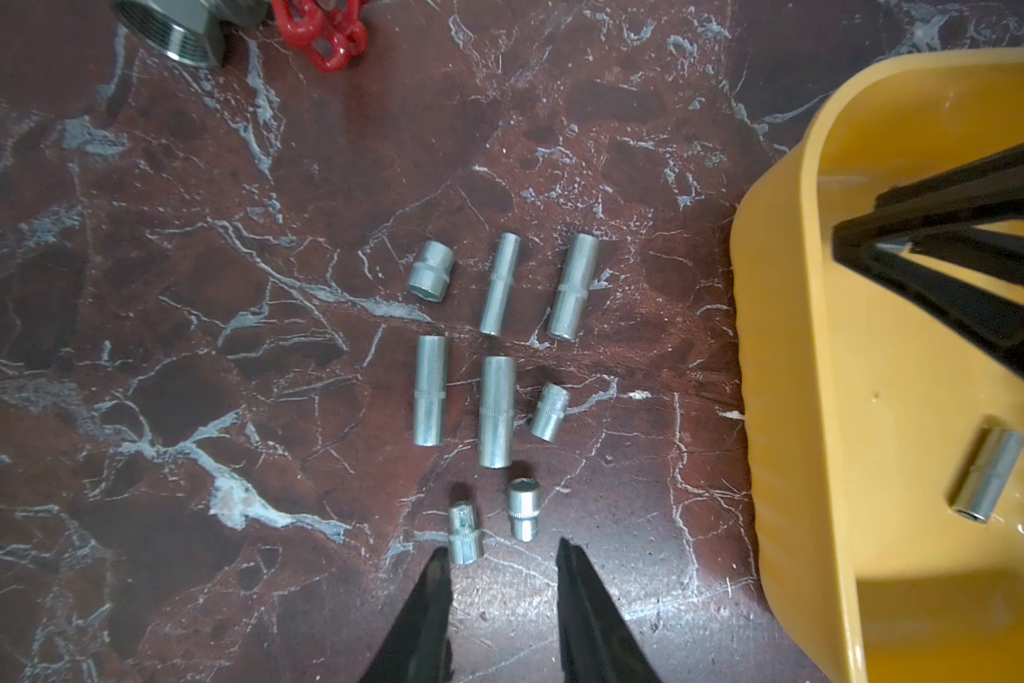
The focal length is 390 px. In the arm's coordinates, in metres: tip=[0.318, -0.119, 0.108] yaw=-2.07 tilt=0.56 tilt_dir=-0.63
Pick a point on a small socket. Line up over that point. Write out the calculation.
Small socket: at (524, 492)
Spot straight below the gripper: (491, 471)
Error right in the picture ≈ 0.015 m
Error up in the picture ≈ -0.006 m
Picture right, in the arm's axes = (cos(yaw), sin(yaw)) = (cos(-2.07), sin(-2.07)) = (-0.479, -0.878)
Picture up, in the arm's axes = (-sin(yaw), cos(yaw)) = (0.878, -0.479)
Move = error right * picture right + error up * picture up = 0.015 * (-0.479, -0.878) + (-0.006) * (0.878, -0.479) = (-0.012, -0.010) m
Target = tip + move = (0.318, -0.119) + (-0.012, -0.010) = (0.306, -0.129) m
Length of the move = sqrt((-0.012)^2 + (-0.010)^2) = 0.016 m
Lined up already (within 0.02 m)? 0.016 < 0.02, so yes
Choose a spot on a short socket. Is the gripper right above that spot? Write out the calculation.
Short socket: at (428, 279)
Spot straight below the gripper: (491, 471)
Error right in the picture ≈ -0.030 m
Error up in the picture ≈ 0.085 m
Picture right, in the arm's axes = (cos(yaw), sin(yaw)) = (cos(-2.07), sin(-2.07)) = (-0.479, -0.878)
Picture up, in the arm's axes = (-sin(yaw), cos(yaw)) = (0.878, -0.479)
Move = error right * picture right + error up * picture up = -0.030 * (-0.479, -0.878) + 0.085 * (0.878, -0.479) = (0.089, -0.014) m
Target = tip + move = (0.318, -0.119) + (0.089, -0.014) = (0.407, -0.133) m
Length of the move = sqrt(0.089^2 + (-0.014)^2) = 0.090 m
Lined up (within 0.02 m)? 0.090 >= 0.02, so no
